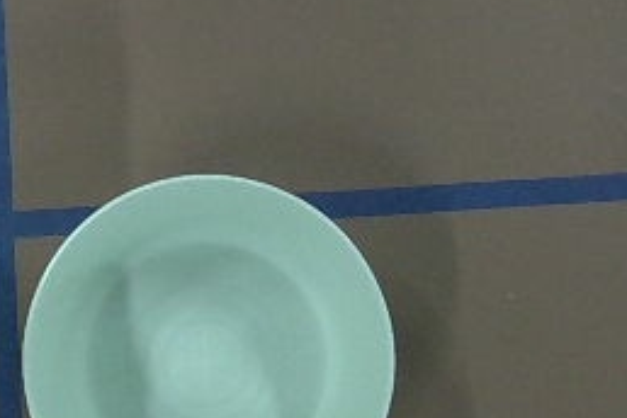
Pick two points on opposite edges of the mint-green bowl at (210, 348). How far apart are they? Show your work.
Real size ≈ 11.9 cm
Opposite edges: (25, 362), (392, 362)
Size in the image = 392 - 25 = 367 px
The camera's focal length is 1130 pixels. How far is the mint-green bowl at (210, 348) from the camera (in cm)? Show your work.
Distance from the camera = focal length × real size / size in the image = 1130 × 11.9 / 367 = 36.6 cm
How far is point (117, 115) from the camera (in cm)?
41.7
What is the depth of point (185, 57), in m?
0.419
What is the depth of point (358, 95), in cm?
41.7
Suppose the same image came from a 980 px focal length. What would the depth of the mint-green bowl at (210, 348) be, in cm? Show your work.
Distance from the camera = focal length × real size / size in the image = 980 × 11.9 / 367 = 31.8 cm
